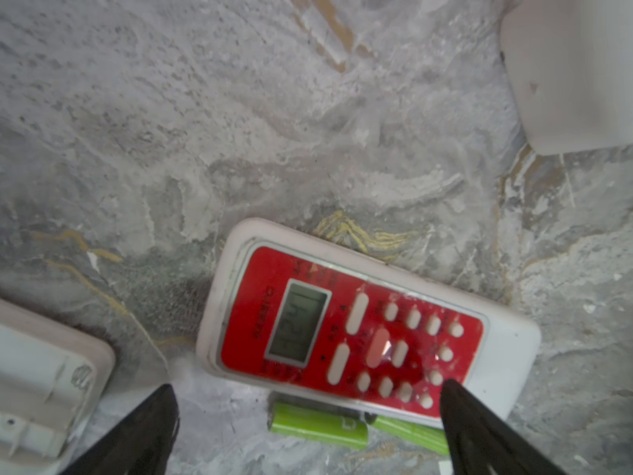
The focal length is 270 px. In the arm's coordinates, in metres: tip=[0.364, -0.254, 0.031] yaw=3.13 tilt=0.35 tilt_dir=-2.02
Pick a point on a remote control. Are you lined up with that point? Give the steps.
Remote control: pixel (367, 329)
Where the gripper would land: (303, 392)
Gap right in the picture ≈ 0.024 m
Gap up in the picture ≈ 0.021 m
Picture right, in the arm's axes = (cos(yaw), sin(yaw)) = (cos(3.13), sin(3.13)) = (-1.000, 0.012)
Picture up, in the arm's axes = (-sin(yaw), cos(yaw)) = (-0.012, -1.000)
Move = gap right × picture right + gap up × picture up = 0.024 × (-1.000, 0.012) + 0.021 × (-0.012, -1.000) = (-0.024, -0.021) m
New position = tip + move = (0.364, -0.254) + (-0.024, -0.021) = (0.340, -0.275) m
Distance to move = √((-0.024)² + (-0.021)²) = 0.032 m
Lined up (within 0.02 m)? 0.032 ≥ 0.02, so no
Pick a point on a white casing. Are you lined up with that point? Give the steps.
White casing: pixel (5, 371)
Where the gripper would land: (303, 392)
Gap right in the picture ≈ -0.103 m
Gap up in the picture ≈ 0.010 m
Picture right, in the arm's axes = (cos(yaw), sin(yaw)) = (cos(3.13), sin(3.13)) = (-1.000, 0.012)
Picture up, in the arm's axes = (-sin(yaw), cos(yaw)) = (-0.012, -1.000)
Move = gap right × picture right + gap up × picture up = -0.103 × (-1.000, 0.012) + 0.010 × (-0.012, -1.000) = (0.103, -0.011) m
New position = tip + move = (0.364, -0.254) + (0.103, -0.011) = (0.467, -0.265) m
Distance to move = √(0.103² + (-0.011)²) = 0.104 m
Lined up (within 0.02 m)? 0.104 ≥ 0.02, so no
